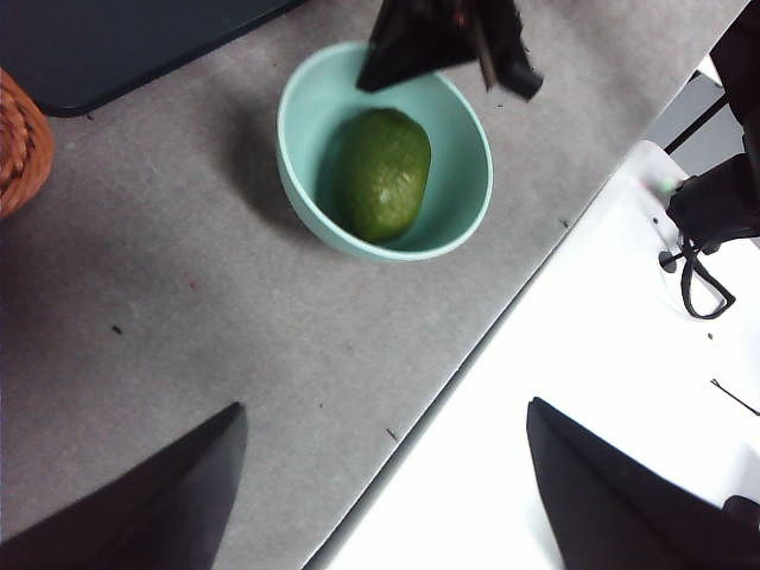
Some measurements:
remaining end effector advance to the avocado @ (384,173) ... 8.1 inches.
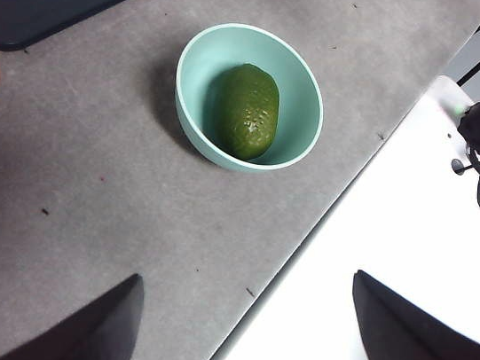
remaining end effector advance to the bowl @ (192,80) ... 9.1 inches.
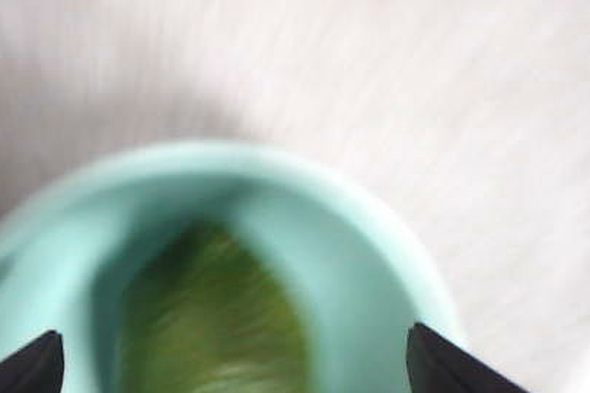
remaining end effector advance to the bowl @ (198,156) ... 1.4 inches.
